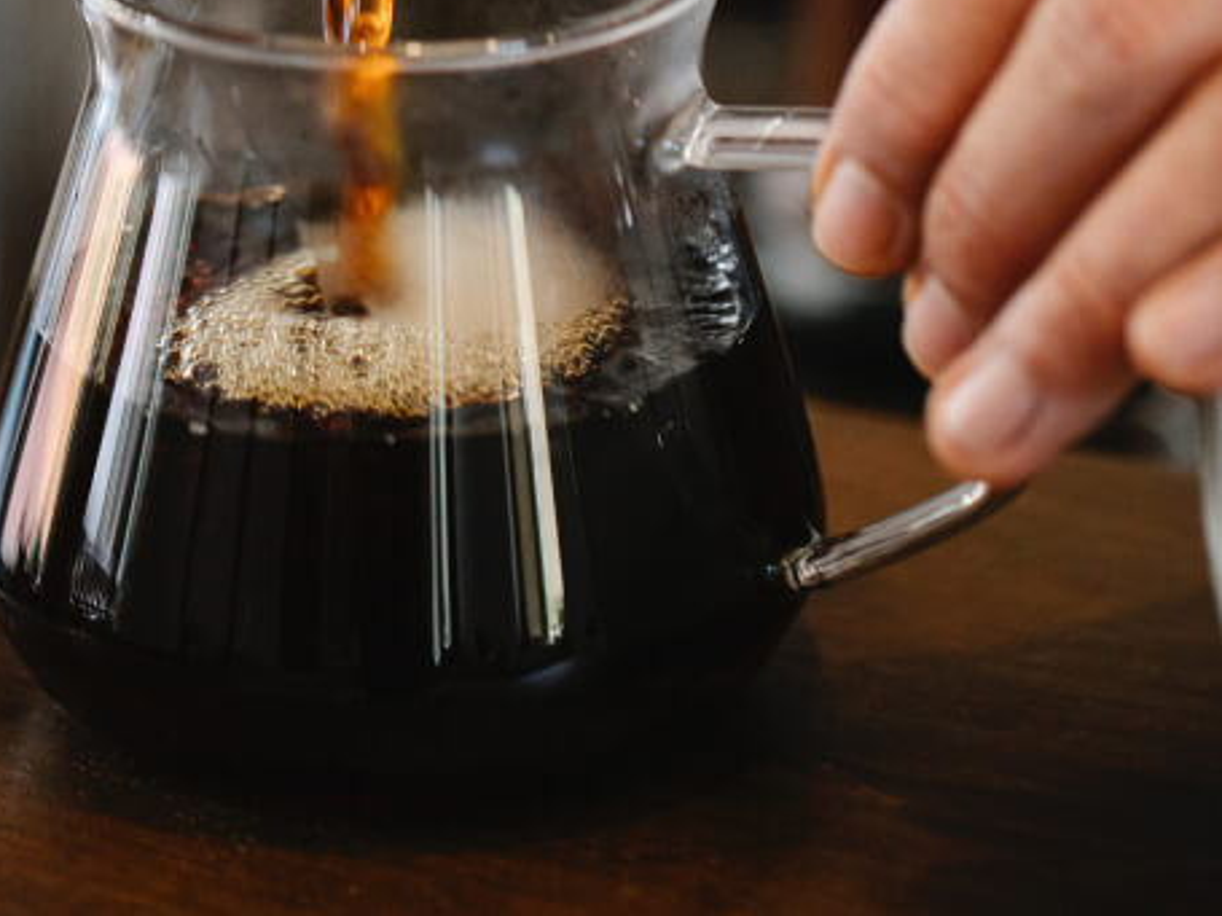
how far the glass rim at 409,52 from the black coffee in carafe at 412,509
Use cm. ~5.1 cm.
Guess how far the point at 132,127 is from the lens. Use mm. ~415 mm.
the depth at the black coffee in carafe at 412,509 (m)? ~0.390 m.
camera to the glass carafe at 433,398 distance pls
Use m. ~0.394 m.
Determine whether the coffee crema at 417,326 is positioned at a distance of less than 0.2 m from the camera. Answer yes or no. No.
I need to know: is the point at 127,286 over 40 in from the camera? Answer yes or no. No.
